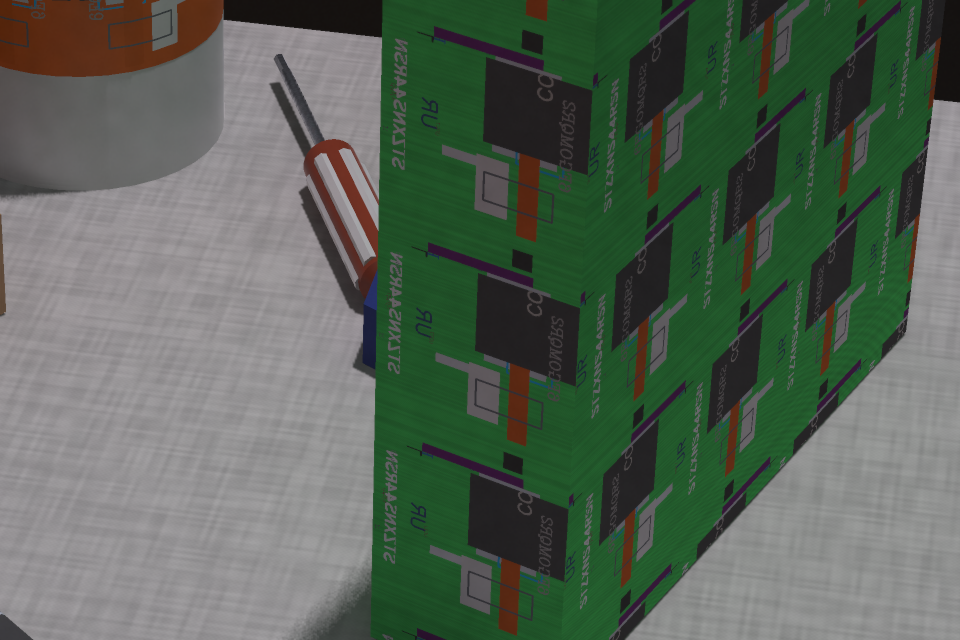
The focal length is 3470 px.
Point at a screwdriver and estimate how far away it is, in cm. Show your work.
Position in the image: (340, 192)
Opposite edges: (307, 183), (357, 159)
Apparent span = √((357 − 307)² + (183 − 159)²) = 55 px
Real span ≈ 1.8 cm
Depth = focal length × real span / apparent span = 3470 × 1.8 / 55 = 113.6 cm
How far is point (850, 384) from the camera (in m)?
0.983
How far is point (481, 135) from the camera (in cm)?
78.8
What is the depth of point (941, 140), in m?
1.109
